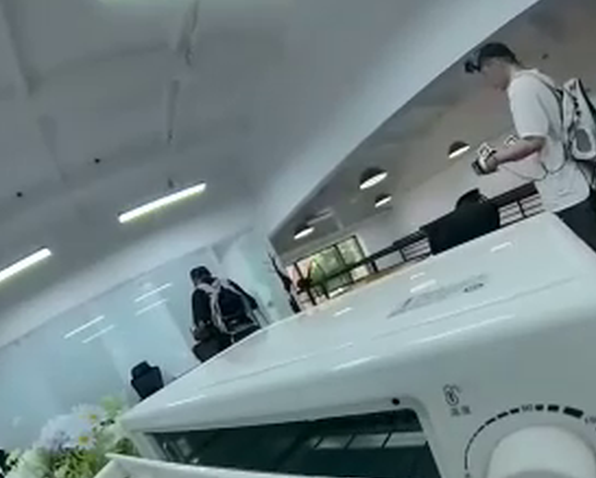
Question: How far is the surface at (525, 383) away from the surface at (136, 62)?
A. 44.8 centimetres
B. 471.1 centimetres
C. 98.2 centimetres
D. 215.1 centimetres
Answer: B

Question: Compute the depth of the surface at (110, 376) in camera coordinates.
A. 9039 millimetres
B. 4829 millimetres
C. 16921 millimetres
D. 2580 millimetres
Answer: B

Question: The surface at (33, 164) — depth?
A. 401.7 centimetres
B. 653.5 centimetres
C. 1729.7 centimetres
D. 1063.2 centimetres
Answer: A

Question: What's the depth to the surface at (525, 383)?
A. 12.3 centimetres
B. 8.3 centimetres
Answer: B

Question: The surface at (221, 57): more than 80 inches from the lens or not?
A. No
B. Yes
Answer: B

